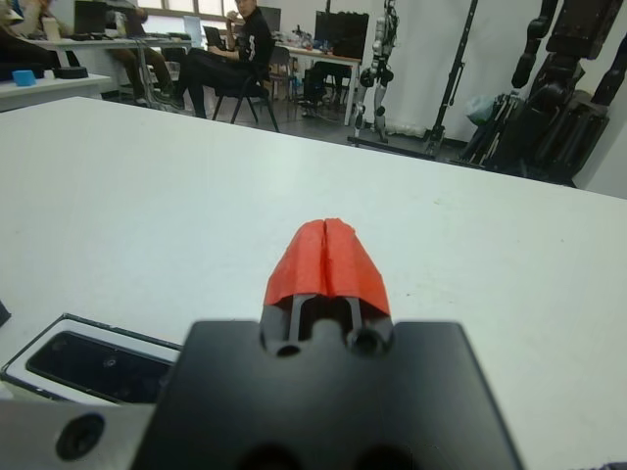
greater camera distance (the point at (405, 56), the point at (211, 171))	the point at (405, 56)
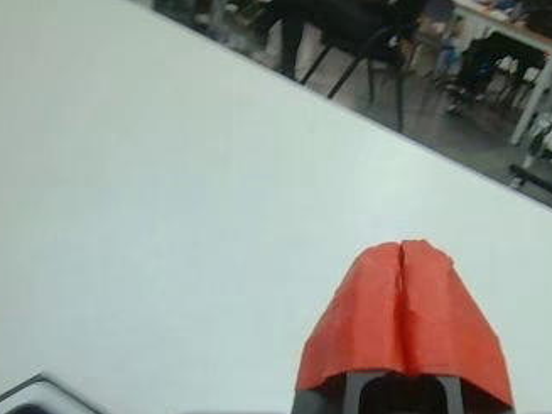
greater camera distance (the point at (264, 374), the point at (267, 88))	the point at (267, 88)
